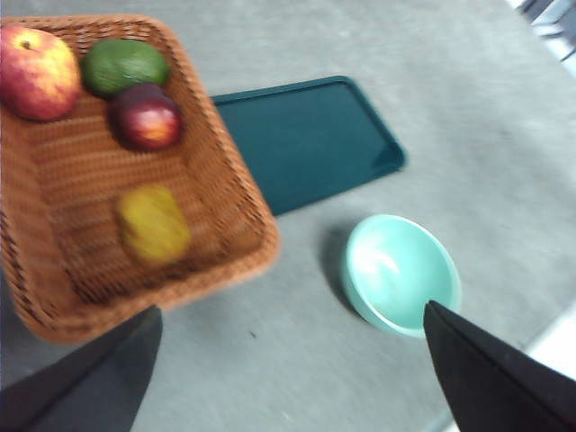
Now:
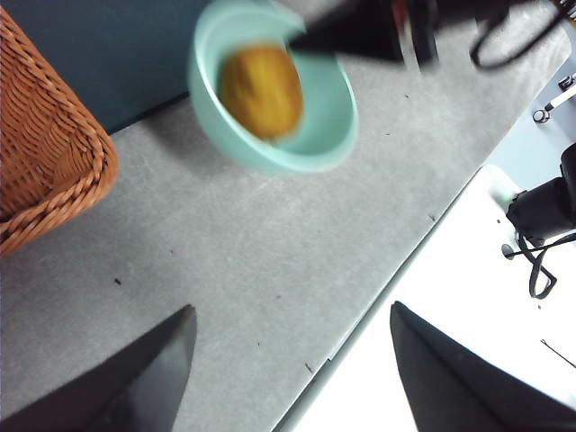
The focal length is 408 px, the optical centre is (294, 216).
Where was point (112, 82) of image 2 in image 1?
[275, 184]
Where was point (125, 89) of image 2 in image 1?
[283, 190]
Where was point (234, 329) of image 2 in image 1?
[332, 400]
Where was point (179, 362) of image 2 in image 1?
on the gripper
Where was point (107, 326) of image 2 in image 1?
[240, 369]
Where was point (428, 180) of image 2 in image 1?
[521, 308]
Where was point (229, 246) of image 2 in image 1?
[338, 327]
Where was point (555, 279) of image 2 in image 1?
out of view
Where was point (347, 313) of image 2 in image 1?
[430, 414]
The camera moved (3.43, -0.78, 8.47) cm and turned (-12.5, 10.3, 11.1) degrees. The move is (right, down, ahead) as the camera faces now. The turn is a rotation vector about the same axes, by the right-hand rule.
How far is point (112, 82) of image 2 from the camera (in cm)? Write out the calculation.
In image 1: (275, 184)
Lens distortion: small
With the camera's turn undone = (275, 184) rotated by (12.5, -10.3, -11.1) degrees = (183, 102)
Shift in x = 183 - 112 = 71 px
Pixels from centre = 183 - 294 = -111 px
Depth = (focal length * move right - pixels from centre * move ahead) / shift = (408 * 3.43 - (-111) * 8.47) / 71 = (1399.44 - (-940.17)) / 71 = 2339.61 / 71 = 33.0 cm
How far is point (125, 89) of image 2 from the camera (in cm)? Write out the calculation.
In image 1: (283, 190)
Lens distortion: small
With the camera's turn undone = (283, 190) rotated by (12.5, -10.3, -11.1) degrees = (193, 107)
Shift in x = 193 - 125 = 68 px
Pixels from centre = 193 - 294 = -101 px
Depth = (focal length * move right - pixels from centre * move ahead) / shift = (408 * 3.43 - (-101) * 8.47) / 68 = (1399.44 - (-855.47)) / 68 = 2254.91 / 68 = 33.2 cm
